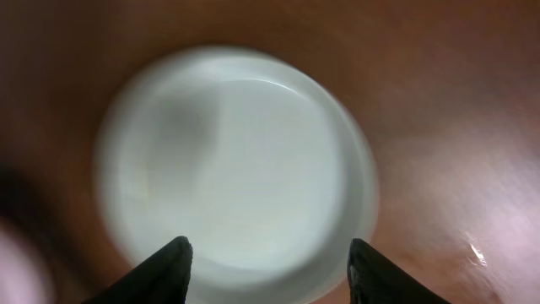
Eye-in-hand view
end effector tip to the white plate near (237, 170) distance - 11.3 cm.
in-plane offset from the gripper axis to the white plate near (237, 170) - 2.3 cm to the left / 2.6 cm down.
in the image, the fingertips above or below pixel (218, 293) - Above.
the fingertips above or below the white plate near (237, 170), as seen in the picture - Below.
